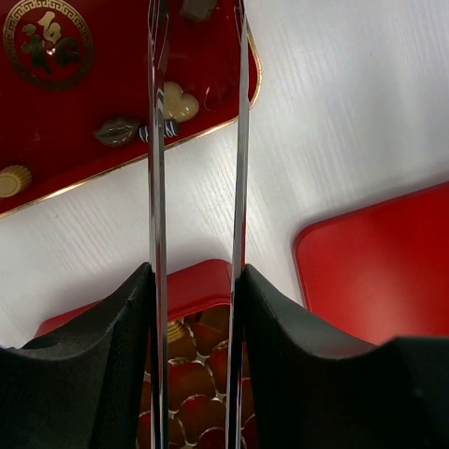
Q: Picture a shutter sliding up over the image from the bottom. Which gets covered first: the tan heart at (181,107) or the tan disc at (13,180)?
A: the tan disc
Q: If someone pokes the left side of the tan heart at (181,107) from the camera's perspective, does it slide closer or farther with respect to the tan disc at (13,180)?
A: farther
